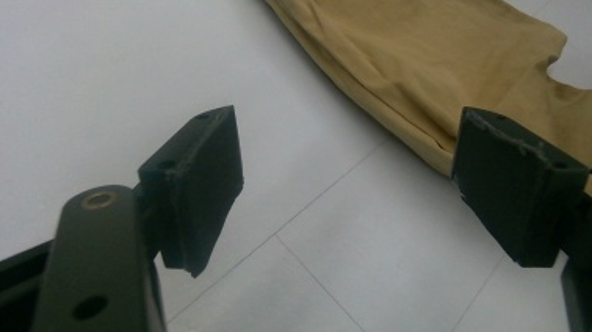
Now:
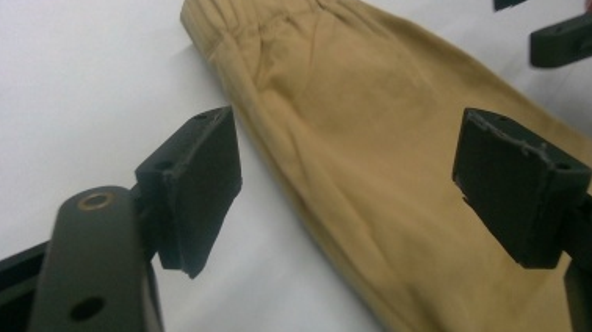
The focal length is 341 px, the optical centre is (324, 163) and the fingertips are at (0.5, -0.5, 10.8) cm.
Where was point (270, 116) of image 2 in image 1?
out of view
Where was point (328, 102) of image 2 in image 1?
out of view
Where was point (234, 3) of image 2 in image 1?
out of view
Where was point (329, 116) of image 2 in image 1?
[338, 3]
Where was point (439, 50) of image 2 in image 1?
out of view
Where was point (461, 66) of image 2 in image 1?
out of view
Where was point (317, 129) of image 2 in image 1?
[329, 11]
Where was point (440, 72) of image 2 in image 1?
out of view
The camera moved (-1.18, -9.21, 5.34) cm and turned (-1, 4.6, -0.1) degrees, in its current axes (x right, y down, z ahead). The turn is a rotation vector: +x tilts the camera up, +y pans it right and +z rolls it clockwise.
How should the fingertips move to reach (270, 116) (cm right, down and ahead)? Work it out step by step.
Same point in image 1: out of view, so can't triangulate
Depth by eye ≈ 17.1 cm
Right of the camera = (x - centre x) × depth / focal length = (270 - 324) × 17.1 / 341 = -2.7 cm
Down from the camera = (y - centre y) × depth / focal length = (116 - 163) × 17.1 / 341 = -2.4 cm
Offset = (right, down, depth) - fingertips = (-2.7, -2.4, 17.1) - (0.5, -0.5, 10.8) = (-3.2, -1.9, 6.3) cm
Between the fingers? no
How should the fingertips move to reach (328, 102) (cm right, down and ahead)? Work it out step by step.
Same point in image 1: out of view, so can't triangulate
Depth by eye ≈ 18.6 cm
Right of the camera = (x - centre x) × depth / focal length = (328 - 324) × 18.6 / 341 = 0.2 cm
Down from the camera = (y - centre y) × depth / focal length = (102 - 163) × 18.6 / 341 = -3.3 cm
Offset = (right, down, depth) - fingertips = (0.2, -3.3, 18.6) - (0.5, -0.5, 10.8) = (-0.3, -2.8, 7.8) cm
Between the fingers? no
